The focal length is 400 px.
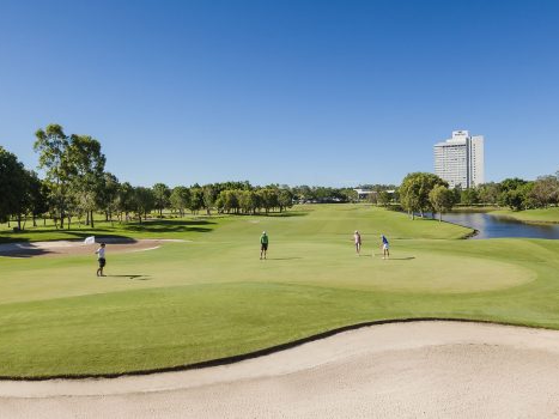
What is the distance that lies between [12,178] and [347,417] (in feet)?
214

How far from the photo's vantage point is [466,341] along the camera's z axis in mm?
12911

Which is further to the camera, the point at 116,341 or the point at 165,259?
the point at 165,259

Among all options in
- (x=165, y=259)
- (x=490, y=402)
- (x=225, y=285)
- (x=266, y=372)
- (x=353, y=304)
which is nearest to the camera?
(x=490, y=402)

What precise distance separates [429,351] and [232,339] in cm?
617

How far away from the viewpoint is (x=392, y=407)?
371 inches

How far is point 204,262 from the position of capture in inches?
1211

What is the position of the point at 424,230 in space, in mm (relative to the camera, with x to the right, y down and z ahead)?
(28178, 4071, 76097)

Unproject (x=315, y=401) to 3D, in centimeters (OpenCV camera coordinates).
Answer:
(91, 473, 987)

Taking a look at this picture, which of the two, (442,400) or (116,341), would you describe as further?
(116,341)

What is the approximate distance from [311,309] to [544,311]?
380 inches

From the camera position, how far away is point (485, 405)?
30.7 feet

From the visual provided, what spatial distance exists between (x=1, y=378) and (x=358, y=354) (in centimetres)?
972

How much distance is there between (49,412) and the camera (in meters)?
9.70

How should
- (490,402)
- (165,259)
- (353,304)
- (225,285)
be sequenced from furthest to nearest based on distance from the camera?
(165,259), (225,285), (353,304), (490,402)

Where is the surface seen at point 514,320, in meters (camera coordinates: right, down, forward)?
(8.83, 4.16, 14.53)

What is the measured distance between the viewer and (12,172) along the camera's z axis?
61.0 m

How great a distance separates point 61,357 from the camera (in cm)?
1183

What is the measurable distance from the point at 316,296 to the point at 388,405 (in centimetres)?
839

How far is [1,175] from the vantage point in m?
59.1

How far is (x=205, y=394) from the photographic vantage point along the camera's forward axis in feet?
33.6

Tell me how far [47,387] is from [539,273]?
975 inches
